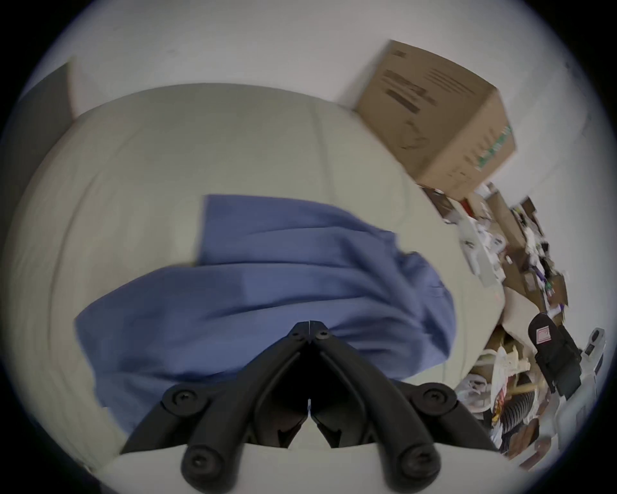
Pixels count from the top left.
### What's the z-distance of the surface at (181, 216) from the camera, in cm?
21.0 cm from the camera.

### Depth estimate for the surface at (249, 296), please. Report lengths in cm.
Close to 18.6 cm.

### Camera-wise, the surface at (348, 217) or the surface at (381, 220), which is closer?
That would be the surface at (348, 217).

